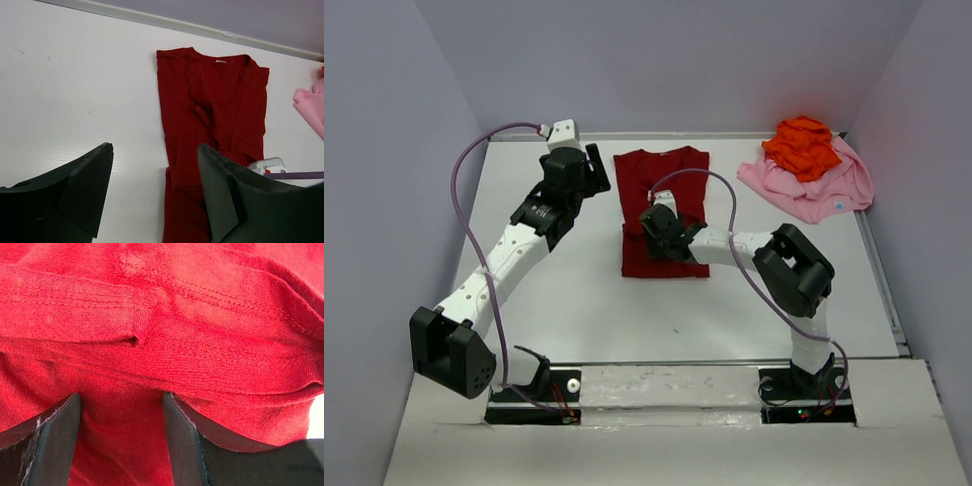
The side offset from the fingertips to the cloth seen at (135,298) works out to 0.008 m to the right.
The depth of the cloth seen at (135,298) is 0.128 m.
